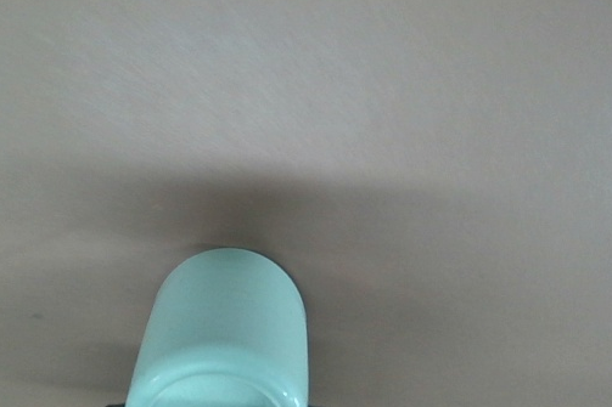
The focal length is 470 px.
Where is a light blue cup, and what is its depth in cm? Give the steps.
Location: (217, 401)
Edges: (133, 379), (307, 379)
Size in the image = 307 - 133 = 174 px
Physical size: about 5.3 cm
Depth = focal length * physical size / size in the image = 470 * 5.3 / 174 = 14.3 cm
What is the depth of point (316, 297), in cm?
22.2
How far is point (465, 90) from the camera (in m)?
0.200
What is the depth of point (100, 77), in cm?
19.8
